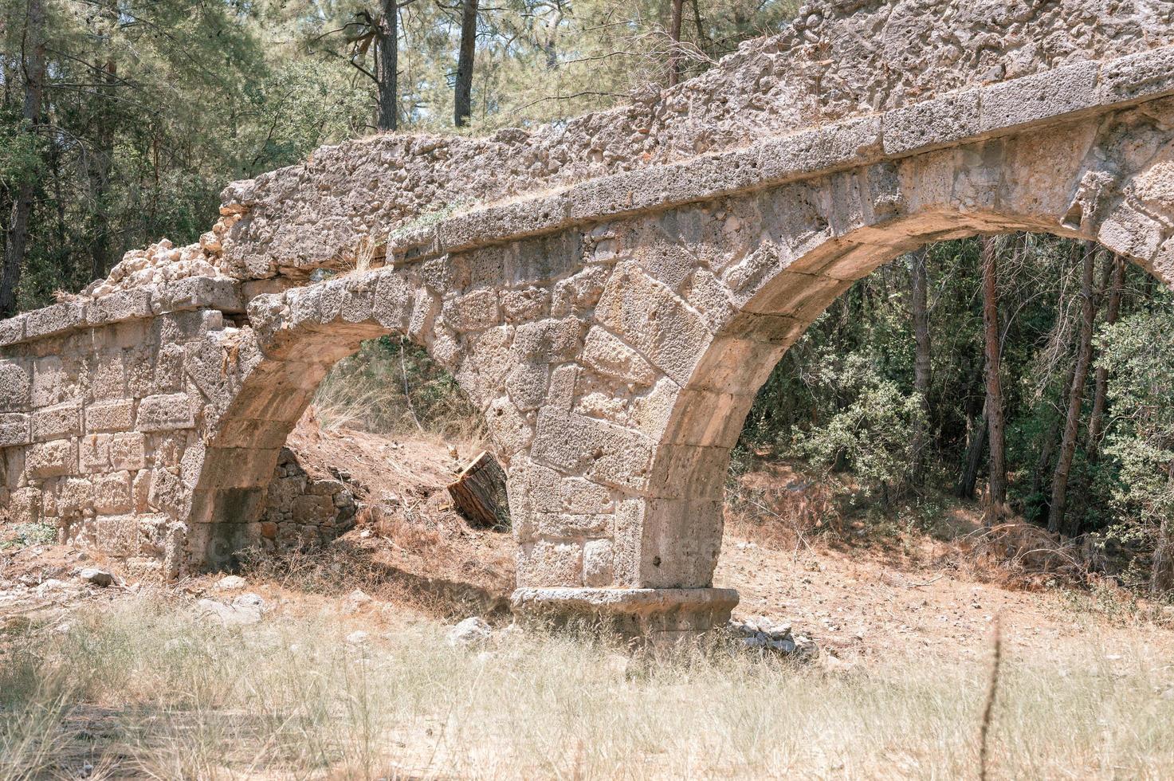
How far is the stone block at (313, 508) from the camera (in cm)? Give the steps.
Opposite edges: (291, 510), (334, 510)
Physical size ≈ 38.1 cm
Size in the image = 334 - 291 = 43 px
Focal length ≈ 1130 px
Distance = focal length * physical size / size in the image = 1130 * 38.1 / 43 = 1001.2 cm
